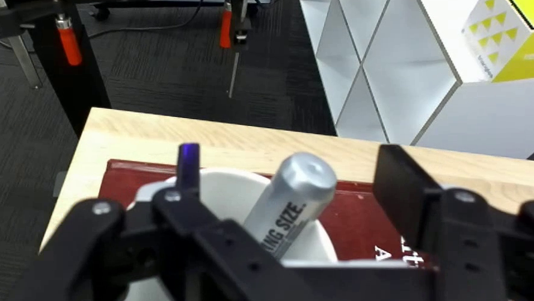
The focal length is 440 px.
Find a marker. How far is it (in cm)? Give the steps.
Pixel: (288, 211)
Endpoints: (269, 183), (313, 220)
Size in the image = √((313 - 269)² + (220 - 183)²) = 57 px
Physical size ≈ 1.9 cm
Depth = focal length · physical size / size in the image = 440 · 1.9 / 57 = 14.7 cm
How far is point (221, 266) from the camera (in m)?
0.09
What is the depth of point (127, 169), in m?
0.30
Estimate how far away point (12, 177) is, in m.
1.29
